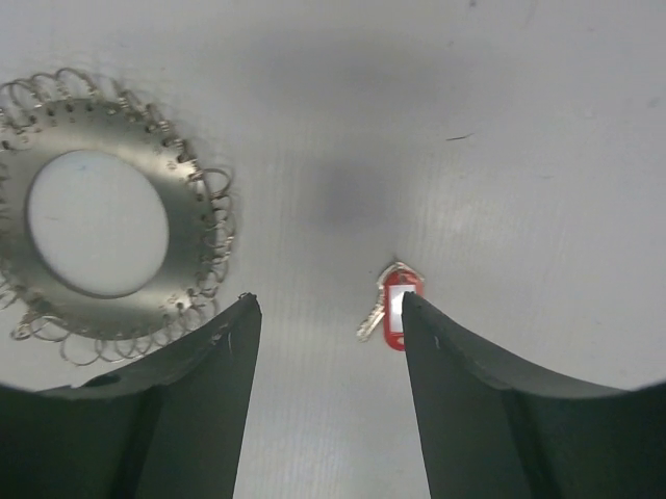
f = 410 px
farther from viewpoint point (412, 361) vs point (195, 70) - point (195, 70)
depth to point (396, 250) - 23 cm
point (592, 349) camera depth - 24 cm
